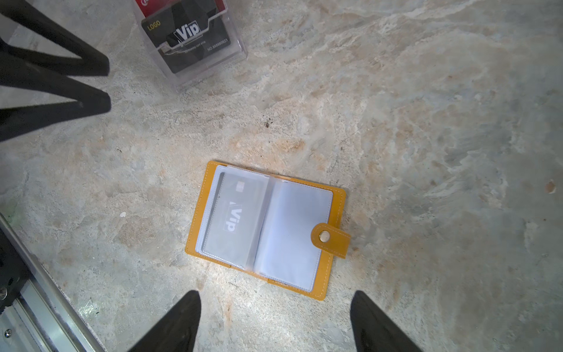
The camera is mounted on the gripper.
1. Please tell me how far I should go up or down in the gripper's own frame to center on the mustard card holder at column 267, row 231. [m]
The gripper should go 0.04 m down.
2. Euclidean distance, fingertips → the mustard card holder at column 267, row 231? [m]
It's 0.11 m.
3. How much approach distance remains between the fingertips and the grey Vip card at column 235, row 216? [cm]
Close to 12 cm.
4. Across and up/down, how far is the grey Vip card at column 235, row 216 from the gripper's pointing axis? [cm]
Move the gripper 4 cm left and 3 cm down.
